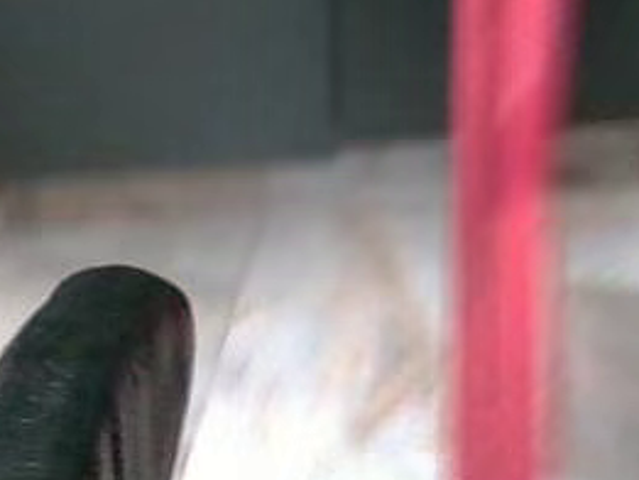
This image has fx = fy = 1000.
Operator: Looking at this photo, what's the depth of point (30, 432)?
Robot: Point (30, 432) is at a depth of 66 mm.
Operator: Work out how far point (221, 273) is from the camera's viewpoint.
Robot: The image puts point (221, 273) at a depth of 1030 mm.
Operator: Say which is more distant from the camera: point (214, 459) or point (121, 309).
Robot: Ranking point (214, 459) and point (121, 309) by depth, the farther comes out as point (214, 459).
